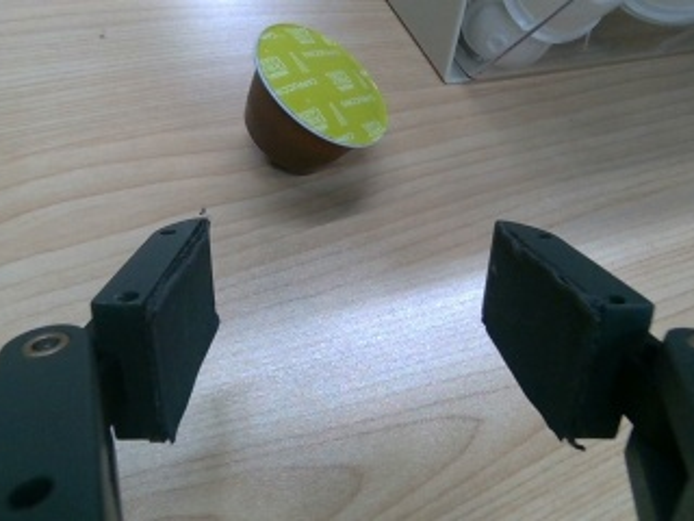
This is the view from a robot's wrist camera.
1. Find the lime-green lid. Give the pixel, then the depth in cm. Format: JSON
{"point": [317, 98], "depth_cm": 15.4}
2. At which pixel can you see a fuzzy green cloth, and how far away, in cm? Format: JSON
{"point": null, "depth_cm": null}
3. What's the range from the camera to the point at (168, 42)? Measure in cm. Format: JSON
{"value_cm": 21.3}
